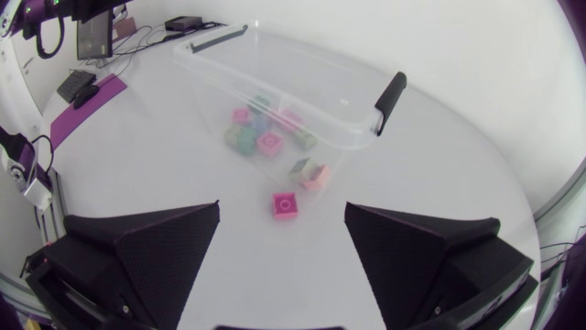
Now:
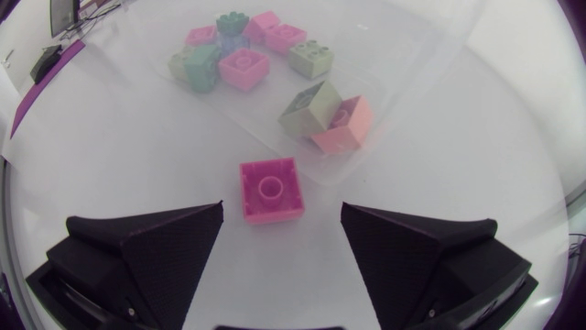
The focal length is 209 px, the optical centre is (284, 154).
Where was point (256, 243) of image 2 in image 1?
[277, 228]
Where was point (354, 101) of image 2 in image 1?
[322, 167]
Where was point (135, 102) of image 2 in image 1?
[201, 155]
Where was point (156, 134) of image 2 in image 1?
[222, 177]
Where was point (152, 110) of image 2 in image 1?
[216, 162]
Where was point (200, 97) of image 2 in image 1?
[245, 158]
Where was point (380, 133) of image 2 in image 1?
[339, 180]
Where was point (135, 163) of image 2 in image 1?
[211, 191]
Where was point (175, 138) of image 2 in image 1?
[234, 180]
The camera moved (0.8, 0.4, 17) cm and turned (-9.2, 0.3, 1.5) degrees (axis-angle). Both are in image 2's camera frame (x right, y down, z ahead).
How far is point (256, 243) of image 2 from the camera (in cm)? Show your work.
Same point in image 1: (277, 228)
Lens distortion: too large to triangulate
Depth by eye ~ 11.5 cm
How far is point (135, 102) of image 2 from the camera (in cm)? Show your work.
Same point in image 1: (201, 155)
Lens distortion: too large to triangulate
Depth by eye ~ 17.1 cm
